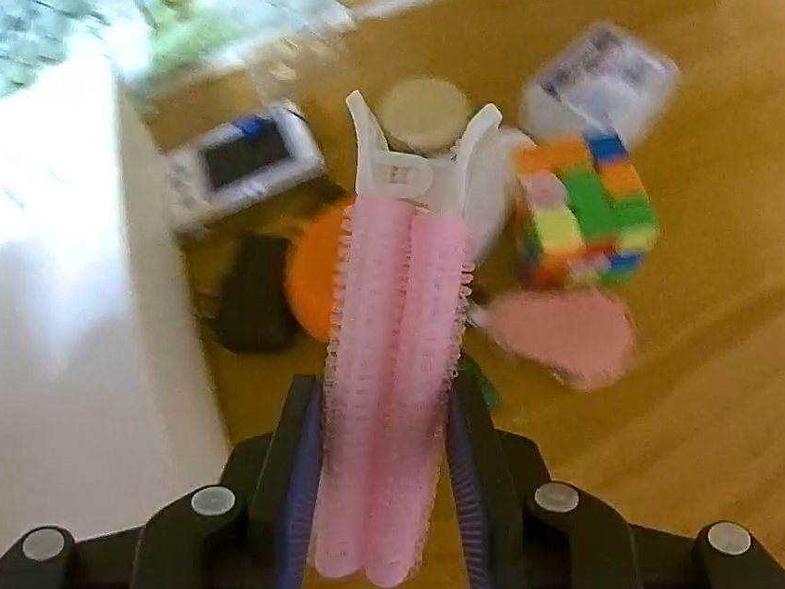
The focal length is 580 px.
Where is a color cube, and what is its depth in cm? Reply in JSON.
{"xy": [586, 216], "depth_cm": 23.3}
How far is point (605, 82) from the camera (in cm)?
29.2
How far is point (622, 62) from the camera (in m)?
0.298
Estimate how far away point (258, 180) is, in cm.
30.2
